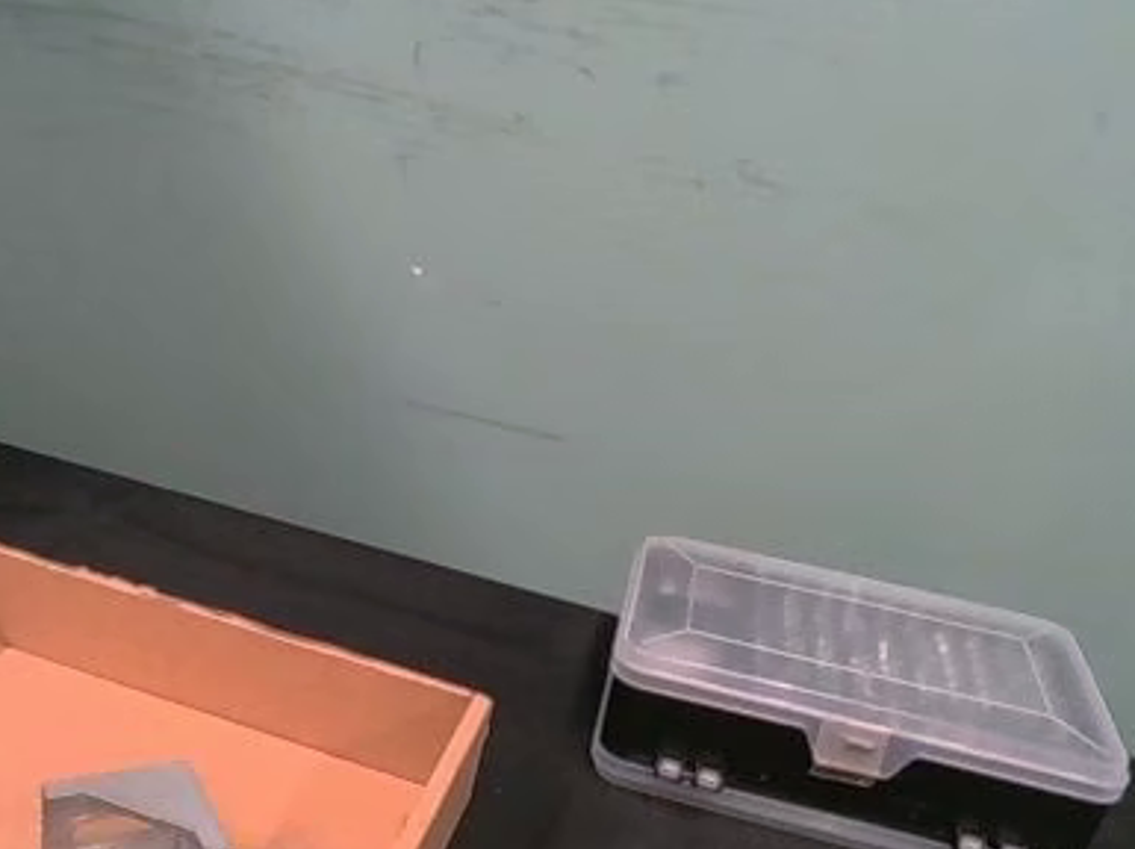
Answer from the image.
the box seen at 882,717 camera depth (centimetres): 35
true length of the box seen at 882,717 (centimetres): 15
